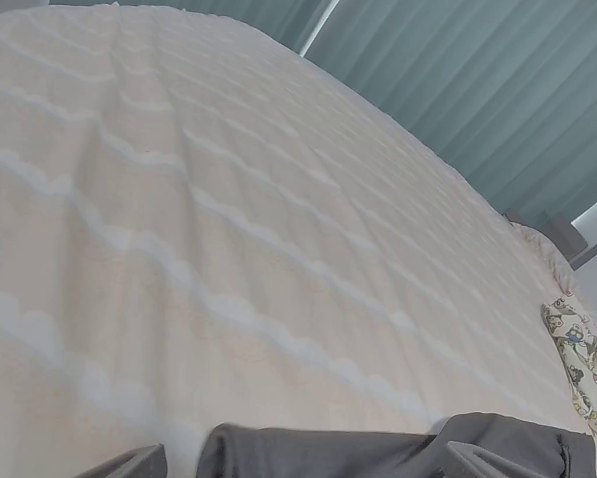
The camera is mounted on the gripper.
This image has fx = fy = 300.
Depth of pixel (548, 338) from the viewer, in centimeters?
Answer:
The depth is 52.3 centimeters.
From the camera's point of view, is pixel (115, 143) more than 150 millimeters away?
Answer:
Yes
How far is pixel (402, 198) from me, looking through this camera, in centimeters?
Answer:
49.9 centimeters from the camera.
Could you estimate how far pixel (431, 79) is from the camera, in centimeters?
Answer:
Looks like 137.0 centimeters.
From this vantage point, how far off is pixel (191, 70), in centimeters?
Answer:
It's about 42.6 centimeters away.
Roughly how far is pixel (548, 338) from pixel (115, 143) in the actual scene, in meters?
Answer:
Approximately 0.811 meters.
